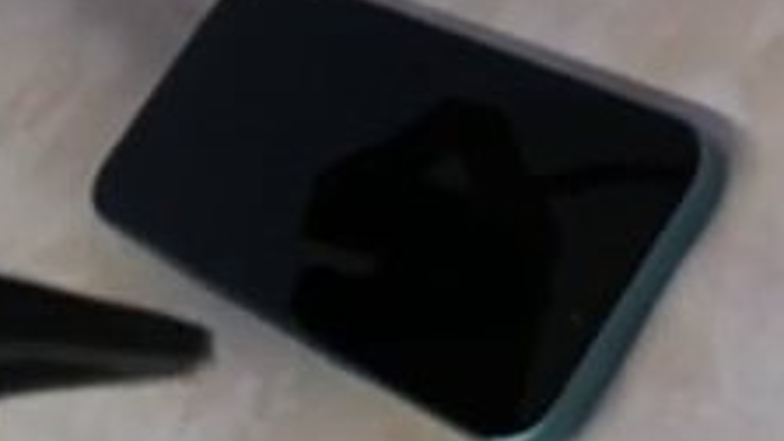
What's the grasp width for the phone at x=460, y=211 in centimetres?

7.1 centimeters

What distance is the phone at x=460, y=211 from the camera at in centimetres?

34.3 centimeters

